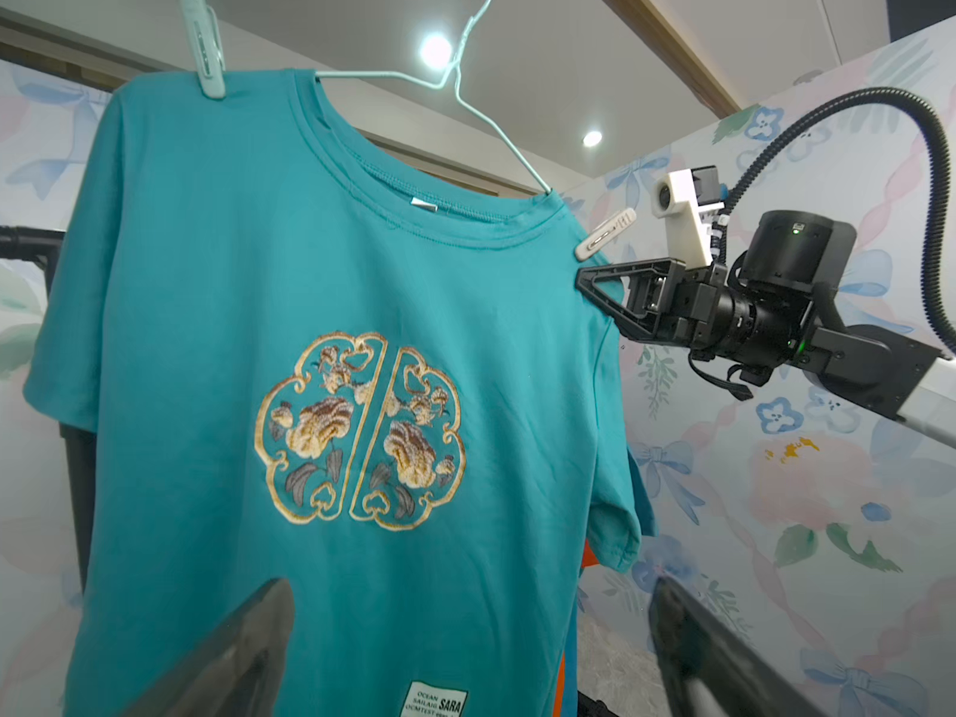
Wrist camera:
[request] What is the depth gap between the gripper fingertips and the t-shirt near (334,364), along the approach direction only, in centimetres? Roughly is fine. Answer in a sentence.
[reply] The approach depth from the fingertips to the t-shirt near (334,364) is about 19 centimetres.
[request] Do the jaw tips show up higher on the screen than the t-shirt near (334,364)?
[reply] No.
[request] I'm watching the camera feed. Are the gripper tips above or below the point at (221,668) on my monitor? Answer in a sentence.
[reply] The gripper tips appear above the point at (221,668) in the picture.
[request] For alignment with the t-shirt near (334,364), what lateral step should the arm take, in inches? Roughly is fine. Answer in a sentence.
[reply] Centering the tool tip on the t-shirt near (334,364) calls for a sideways translation of 4 inches to the left.
